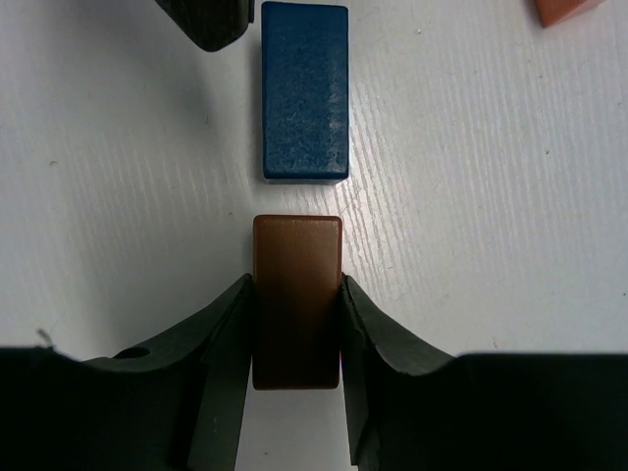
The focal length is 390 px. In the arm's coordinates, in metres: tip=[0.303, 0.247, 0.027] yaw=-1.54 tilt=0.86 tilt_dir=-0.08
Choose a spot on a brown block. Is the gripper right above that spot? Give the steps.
Brown block: at (296, 294)
Spot straight below the gripper: (298, 284)
Offset right in the image ≈ -0.002 m
Offset up in the image ≈ -0.001 m
Image right, in the arm's axes = (cos(yaw), sin(yaw)) = (cos(-1.54), sin(-1.54)) = (0.031, -1.000)
Image up, in the arm's axes = (-sin(yaw), cos(yaw)) = (1.000, 0.031)
Move = offset right × image right + offset up × image up = -0.002 × (0.031, -1.000) + (-0.001) × (1.000, 0.031) = (-0.001, 0.002) m
Goal = tip + move = (0.303, 0.247) + (-0.001, 0.002) = (0.302, 0.249) m
Distance to move = √((-0.001)² + 0.002²) = 0.002 m
Lined up (within 0.02 m)? 0.002 < 0.02, so yes
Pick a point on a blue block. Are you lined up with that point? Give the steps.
Blue block: at (305, 87)
Spot straight below the gripper: (298, 284)
Offset right in the image ≈ 0.001 m
Offset up in the image ≈ 0.069 m
Image right, in the arm's axes = (cos(yaw), sin(yaw)) = (cos(-1.54), sin(-1.54)) = (0.031, -1.000)
Image up, in the arm's axes = (-sin(yaw), cos(yaw)) = (1.000, 0.031)
Move = offset right × image right + offset up × image up = 0.001 × (0.031, -1.000) + 0.069 × (1.000, 0.031) = (0.069, 0.001) m
Goal = tip + move = (0.303, 0.247) + (0.069, 0.001) = (0.372, 0.248) m
Distance to move = √(0.069² + 0.001²) = 0.069 m
Lined up (within 0.02 m)? 0.069 ≥ 0.02, so no
